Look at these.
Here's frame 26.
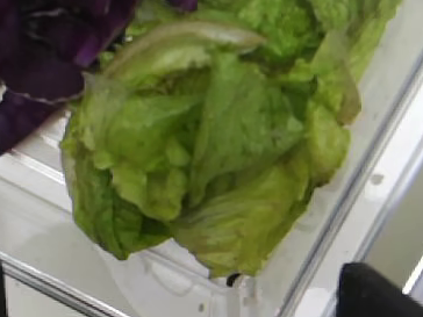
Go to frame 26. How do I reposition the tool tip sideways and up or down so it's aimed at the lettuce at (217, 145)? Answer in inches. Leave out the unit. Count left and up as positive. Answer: -0.5, 0.7
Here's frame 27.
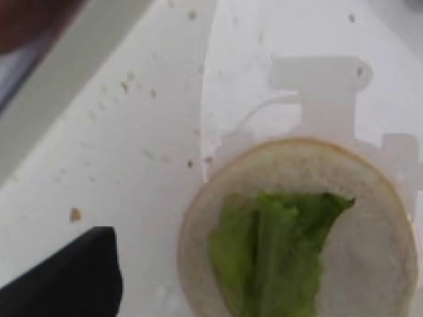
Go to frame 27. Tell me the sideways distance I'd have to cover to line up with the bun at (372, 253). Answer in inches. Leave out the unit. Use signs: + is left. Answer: -1.5
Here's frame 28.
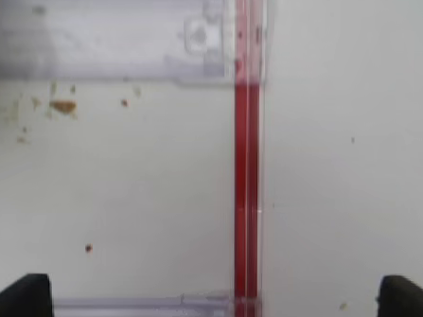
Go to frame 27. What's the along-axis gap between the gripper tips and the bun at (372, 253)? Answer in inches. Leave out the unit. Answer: 1.8
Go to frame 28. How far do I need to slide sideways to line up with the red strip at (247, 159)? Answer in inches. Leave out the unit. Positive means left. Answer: -0.5
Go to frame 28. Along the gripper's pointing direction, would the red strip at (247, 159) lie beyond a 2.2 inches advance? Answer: yes
